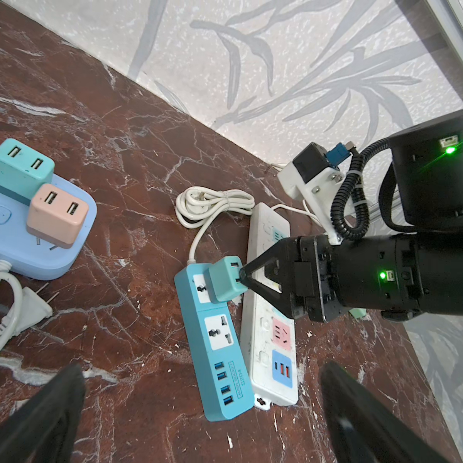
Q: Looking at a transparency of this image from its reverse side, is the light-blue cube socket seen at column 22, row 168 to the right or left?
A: right
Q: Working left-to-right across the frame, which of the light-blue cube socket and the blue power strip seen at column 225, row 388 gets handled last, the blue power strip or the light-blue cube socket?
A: the blue power strip
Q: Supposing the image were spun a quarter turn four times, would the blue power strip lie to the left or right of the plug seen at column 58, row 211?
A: right
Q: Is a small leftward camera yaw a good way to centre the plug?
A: yes
